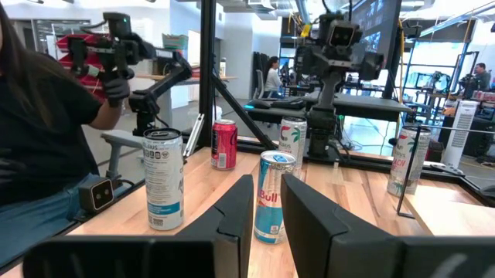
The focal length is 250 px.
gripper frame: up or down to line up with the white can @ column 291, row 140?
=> Down.
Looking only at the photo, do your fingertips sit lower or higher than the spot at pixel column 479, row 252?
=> Higher.
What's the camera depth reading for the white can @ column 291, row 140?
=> About 538 millimeters.
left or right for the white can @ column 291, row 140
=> Right.
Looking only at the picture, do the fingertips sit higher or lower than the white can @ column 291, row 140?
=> Lower.
